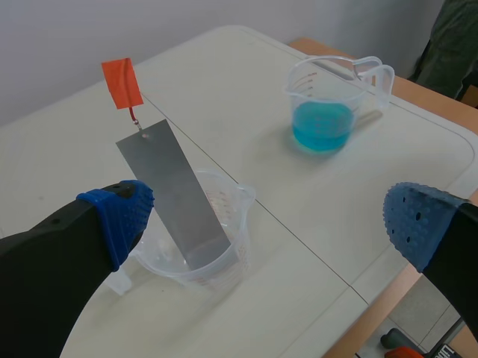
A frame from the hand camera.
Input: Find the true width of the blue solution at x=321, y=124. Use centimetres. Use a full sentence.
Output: The physical width of the blue solution at x=321, y=124 comes out to 7.0 cm.
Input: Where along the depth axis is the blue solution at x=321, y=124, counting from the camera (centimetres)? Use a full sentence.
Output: From the look of it, the blue solution at x=321, y=124 is 34.4 cm from the camera.
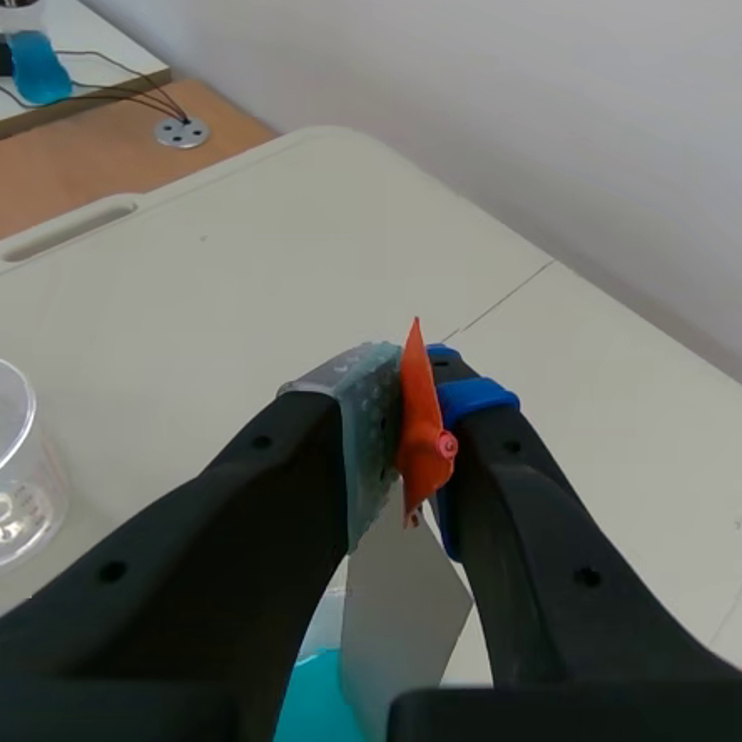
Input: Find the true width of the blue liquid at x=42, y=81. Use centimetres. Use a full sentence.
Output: The physical width of the blue liquid at x=42, y=81 comes out to 6.1 cm.
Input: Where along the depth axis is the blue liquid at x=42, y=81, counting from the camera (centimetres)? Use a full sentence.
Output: From the look of it, the blue liquid at x=42, y=81 is 89.4 cm from the camera.
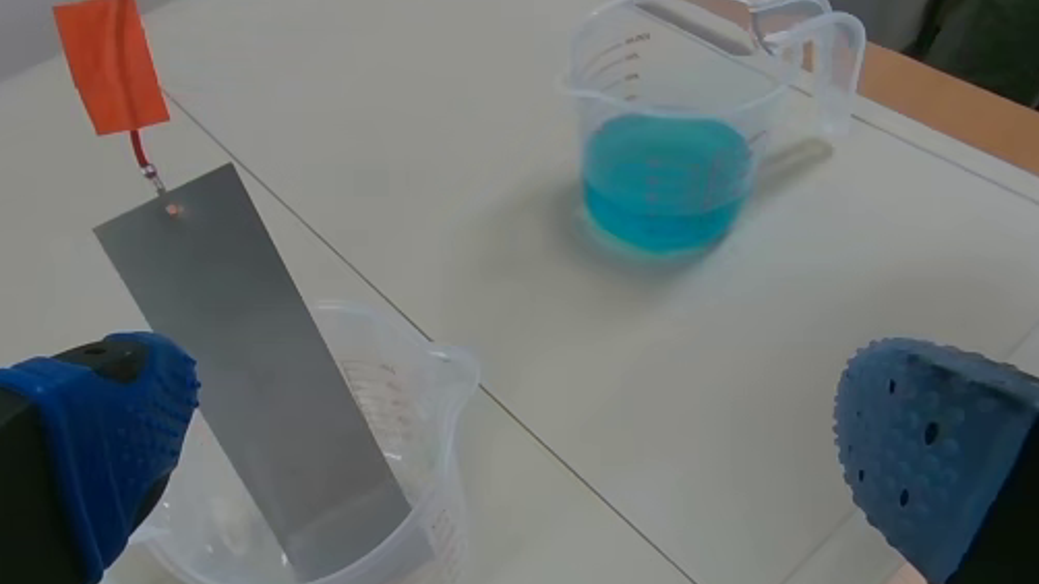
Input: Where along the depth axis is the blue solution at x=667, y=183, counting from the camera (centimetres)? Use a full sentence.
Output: From the look of it, the blue solution at x=667, y=183 is 34.4 cm from the camera.
